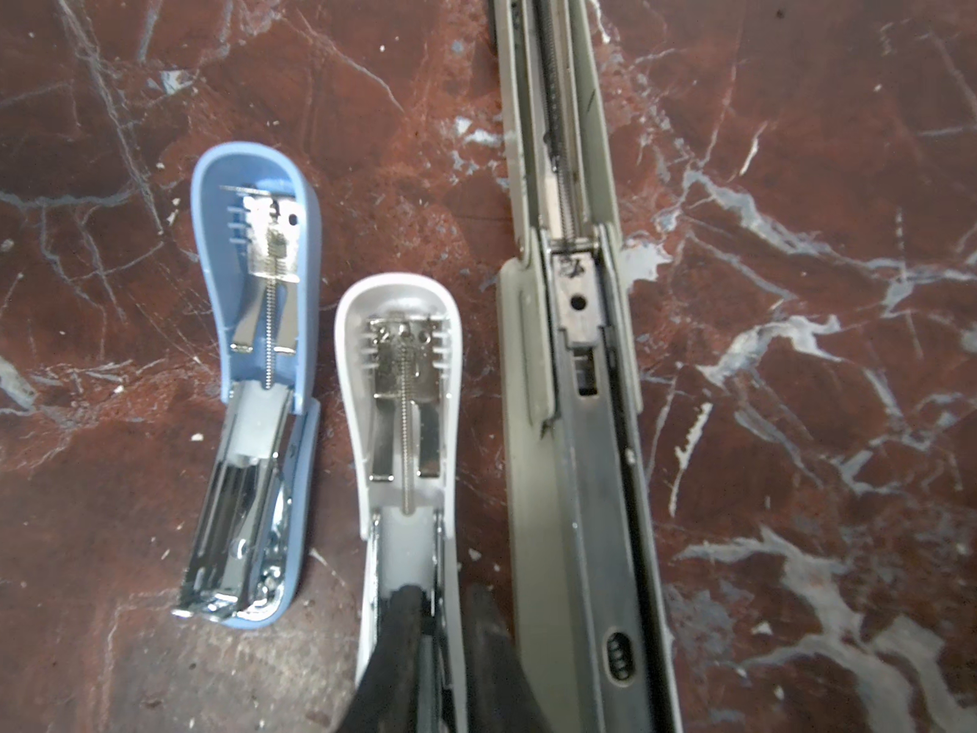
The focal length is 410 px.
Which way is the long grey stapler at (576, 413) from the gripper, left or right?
right
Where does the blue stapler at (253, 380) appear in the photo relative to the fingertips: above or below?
above
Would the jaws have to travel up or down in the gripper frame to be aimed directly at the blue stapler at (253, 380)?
up
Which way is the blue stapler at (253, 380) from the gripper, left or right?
left
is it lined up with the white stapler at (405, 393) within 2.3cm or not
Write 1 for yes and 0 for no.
0
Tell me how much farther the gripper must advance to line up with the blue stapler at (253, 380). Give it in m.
0.036m
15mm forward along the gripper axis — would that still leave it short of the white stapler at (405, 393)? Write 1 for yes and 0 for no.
1
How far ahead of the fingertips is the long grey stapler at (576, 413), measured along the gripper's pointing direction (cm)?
1.8cm
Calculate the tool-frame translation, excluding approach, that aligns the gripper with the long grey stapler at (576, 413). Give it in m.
right 0.033m; up 0.037m
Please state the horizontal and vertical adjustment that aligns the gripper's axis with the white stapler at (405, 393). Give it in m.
left 0.006m; up 0.038m
